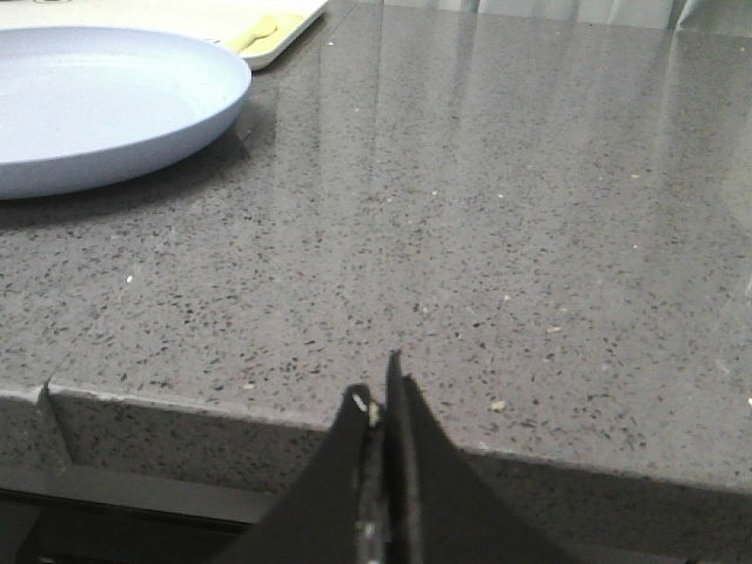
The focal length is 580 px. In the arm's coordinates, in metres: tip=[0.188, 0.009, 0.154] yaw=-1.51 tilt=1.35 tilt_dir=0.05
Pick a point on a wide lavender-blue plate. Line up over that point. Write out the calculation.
Wide lavender-blue plate: pixel (95, 107)
Where the gripper would land: (381, 556)
Gap right in the image ~ -0.174 m
Gap up in the image ~ 0.274 m
Image right, in the arm's axes = (cos(yaw), sin(yaw)) = (cos(-1.51), sin(-1.51)) = (0.061, -0.998)
Image up, in the arm's axes = (-sin(yaw), cos(yaw)) = (0.998, 0.061)
Move = gap right * image right + gap up * image up = -0.174 * (0.061, -0.998) + 0.274 * (0.998, 0.061) = (0.263, 0.190) m
Target = tip + move = (0.188, 0.009) + (0.263, 0.190) = (0.451, 0.199) m
Length of the move = sqrt(0.263**2 + 0.190**2) = 0.324 m
Lined up before moving (within 0.02 m)? 0.324 >= 0.02, so no
